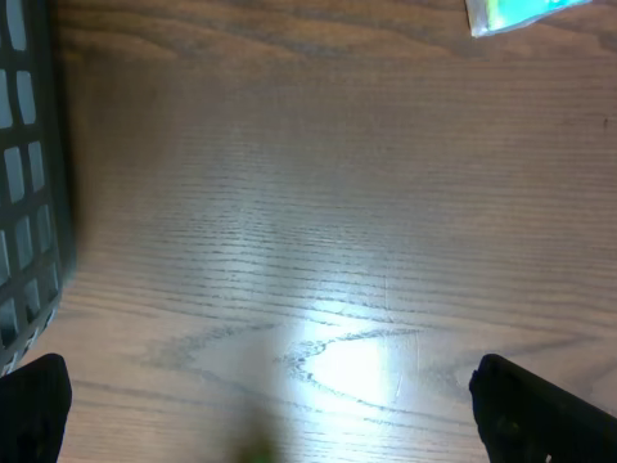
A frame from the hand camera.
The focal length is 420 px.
What lateral offset do the fingertips have to make up to be aligned with the teal wipes packet at (490, 19), in inches?
Answer: Right 4 inches.
Tool tip moves 3 inches along its heading. Still short of the teal wipes packet at (490, 19) afterwards? Write 1 for yes and 0 for no.
Answer: 1
